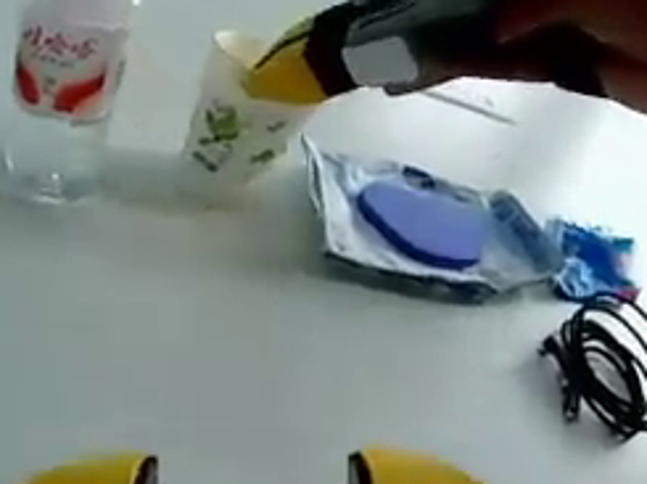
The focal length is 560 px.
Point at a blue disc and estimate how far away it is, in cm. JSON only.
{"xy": [434, 228], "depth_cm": 37.8}
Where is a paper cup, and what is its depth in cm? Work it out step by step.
Pixel: (241, 130)
Endpoints: (197, 105), (296, 131)
Size in pixels = √((296 − 197)² + (131 − 105)²) = 102 px
Real size ≈ 5.7 cm
Depth = focal length × real size / size in pixels = 560 × 5.7 / 102 = 31.3 cm
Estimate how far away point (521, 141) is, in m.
0.61
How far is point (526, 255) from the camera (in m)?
0.39
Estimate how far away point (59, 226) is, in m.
0.28
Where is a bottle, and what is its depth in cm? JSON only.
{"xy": [83, 3], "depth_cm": 21.4}
